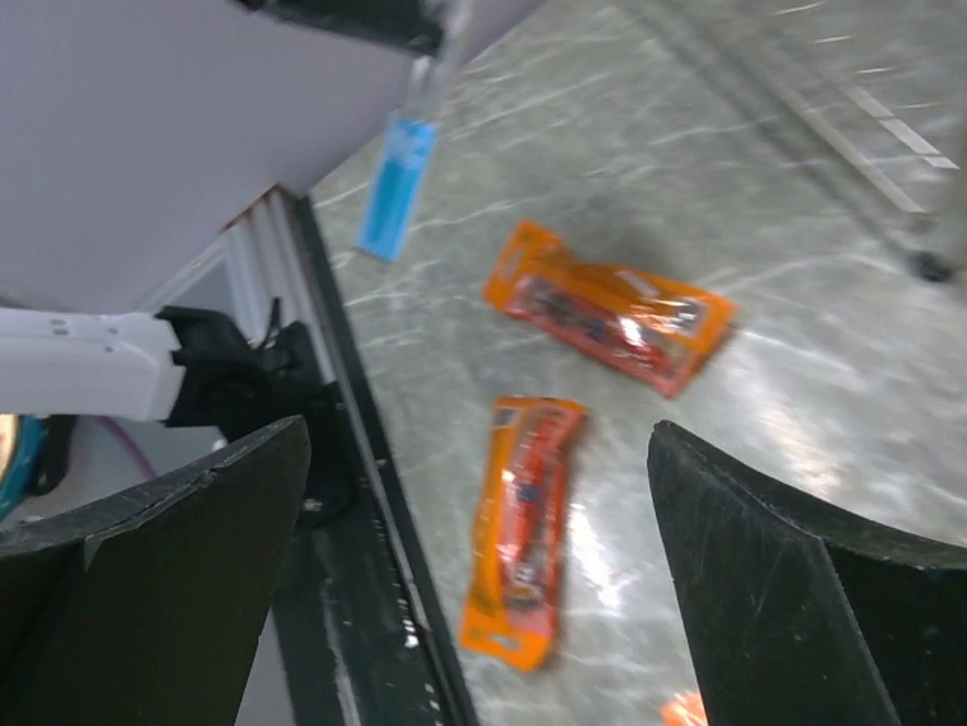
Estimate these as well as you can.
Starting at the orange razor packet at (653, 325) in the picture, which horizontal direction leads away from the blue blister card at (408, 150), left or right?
Right

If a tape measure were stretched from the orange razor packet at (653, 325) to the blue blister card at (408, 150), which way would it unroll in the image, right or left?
Left

